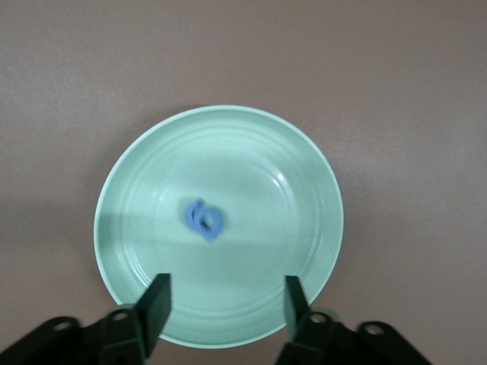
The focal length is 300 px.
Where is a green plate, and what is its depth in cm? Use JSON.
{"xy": [239, 159], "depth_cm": 24.8}
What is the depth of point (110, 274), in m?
0.22
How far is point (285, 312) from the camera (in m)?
0.14
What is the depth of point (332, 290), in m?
0.30
